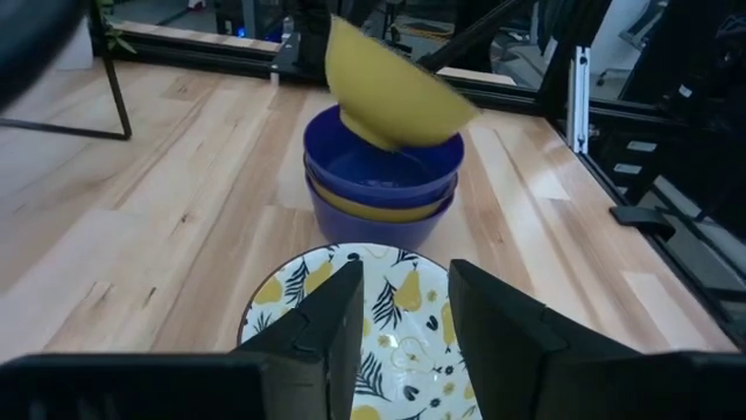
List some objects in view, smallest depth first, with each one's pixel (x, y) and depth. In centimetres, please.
1. white patterned plate: [413, 368], 20.8 cm
2. purple bowl: [337, 225], 27.4 cm
3. purple bowl: [344, 162], 30.6 cm

